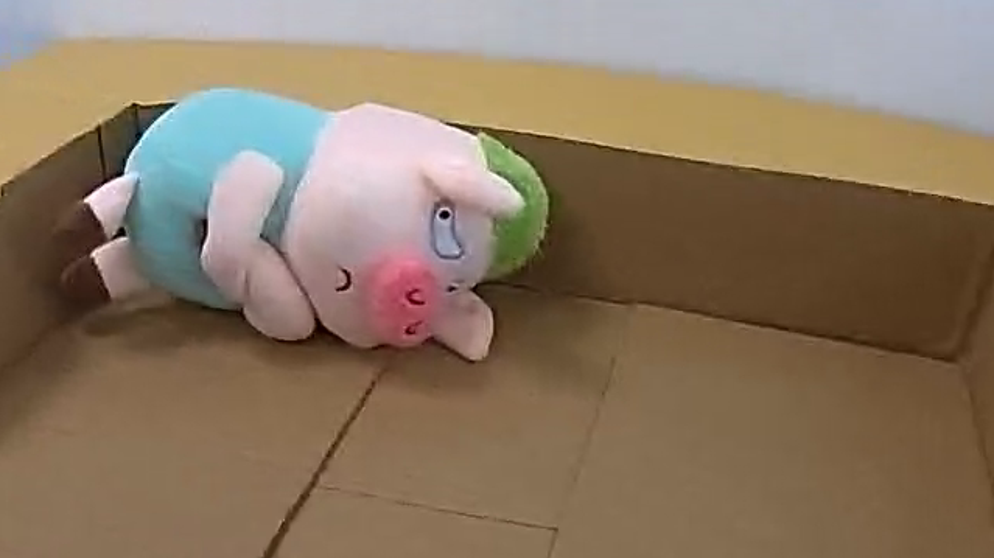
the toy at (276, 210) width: 3.9 in
